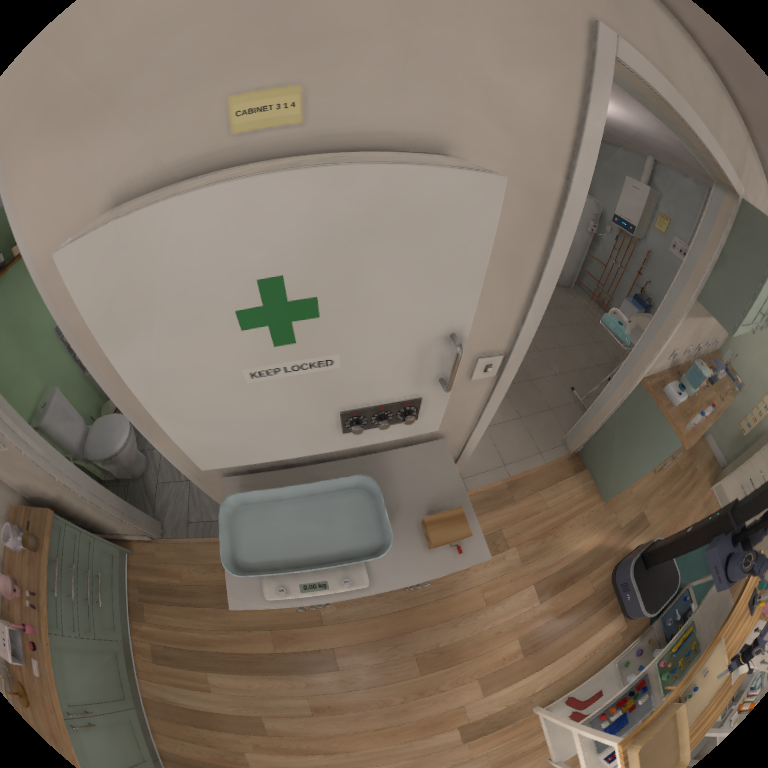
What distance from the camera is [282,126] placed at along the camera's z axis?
0.913ft

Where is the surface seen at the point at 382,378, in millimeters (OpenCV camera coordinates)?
(-2, -9, 468)

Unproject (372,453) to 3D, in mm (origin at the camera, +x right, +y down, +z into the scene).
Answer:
(-40, 242, 1013)

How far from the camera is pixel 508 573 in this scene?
1.39 meters

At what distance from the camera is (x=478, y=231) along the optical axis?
0.31 metres

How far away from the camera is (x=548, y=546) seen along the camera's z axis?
58.41 inches

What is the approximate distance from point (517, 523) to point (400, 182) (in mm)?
1921

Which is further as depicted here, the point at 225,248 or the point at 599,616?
the point at 599,616

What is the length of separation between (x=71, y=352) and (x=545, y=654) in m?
3.84

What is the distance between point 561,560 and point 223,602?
2.06 metres

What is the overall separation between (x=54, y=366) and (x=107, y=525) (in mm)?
1207

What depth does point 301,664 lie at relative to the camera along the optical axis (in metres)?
1.02

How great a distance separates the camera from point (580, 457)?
75.03 inches

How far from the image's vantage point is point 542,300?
632 mm

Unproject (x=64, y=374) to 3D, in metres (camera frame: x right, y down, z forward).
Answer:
(-2.394, -0.071, 1.287)

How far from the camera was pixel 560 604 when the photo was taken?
48.02 inches

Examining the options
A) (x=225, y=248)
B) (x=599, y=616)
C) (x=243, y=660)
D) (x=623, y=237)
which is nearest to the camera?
(x=225, y=248)

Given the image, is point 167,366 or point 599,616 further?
point 599,616

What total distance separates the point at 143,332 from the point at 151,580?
1971 mm

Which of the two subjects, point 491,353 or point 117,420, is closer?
point 491,353

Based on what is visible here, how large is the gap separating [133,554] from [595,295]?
5761 millimetres

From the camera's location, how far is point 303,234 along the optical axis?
0.27 meters

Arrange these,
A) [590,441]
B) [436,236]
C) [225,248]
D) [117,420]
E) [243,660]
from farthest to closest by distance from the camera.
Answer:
[590,441]
[117,420]
[243,660]
[436,236]
[225,248]
